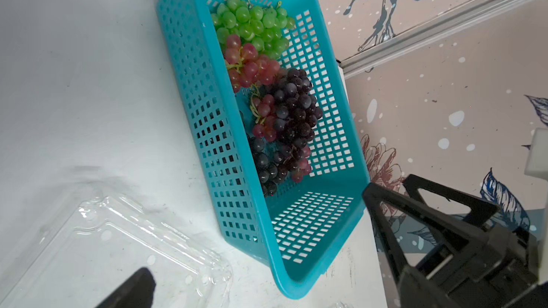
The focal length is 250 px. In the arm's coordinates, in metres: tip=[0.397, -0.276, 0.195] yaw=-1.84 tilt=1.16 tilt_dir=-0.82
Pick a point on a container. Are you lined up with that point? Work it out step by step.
Container: pixel (99, 239)
Going straight down, the gripper lands at: (102, 268)
Error right in the picture ≈ -0.008 m
Error up in the picture ≈ 0.020 m
Picture right, in the arm's axes = (cos(yaw), sin(yaw)) = (cos(-1.84), sin(-1.84)) = (-0.266, -0.964)
Picture up, in the arm's axes = (-sin(yaw), cos(yaw)) = (0.964, -0.266)
Move = error right × picture right + error up × picture up = -0.008 × (-0.266, -0.964) + 0.020 × (0.964, -0.266) = (0.021, 0.002) m
New position = tip + move = (0.397, -0.276) + (0.021, 0.002) = (0.418, -0.274) m
Length of the move = √(0.021² + 0.002²) = 0.021 m
Lined up (within 0.02 m)? 0.021 ≥ 0.02, so no
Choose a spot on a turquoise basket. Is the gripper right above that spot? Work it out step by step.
Turquoise basket: pixel (291, 228)
Going straight down, the gripper lands at: (102, 268)
Error right in the picture ≈ 0.182 m
Error up in the picture ≈ 0.039 m
Picture right, in the arm's axes = (cos(yaw), sin(yaw)) = (cos(-1.84), sin(-1.84)) = (-0.266, -0.964)
Picture up, in the arm's axes = (-sin(yaw), cos(yaw)) = (0.964, -0.266)
Move = error right × picture right + error up × picture up = 0.182 × (-0.266, -0.964) + 0.039 × (0.964, -0.266) = (-0.011, -0.186) m
New position = tip + move = (0.397, -0.276) + (-0.011, -0.186) = (0.386, -0.462) m
Length of the move = √((-0.011)² + (-0.186)²) = 0.186 m
Lined up (within 0.02 m)? 0.186 ≥ 0.02, so no
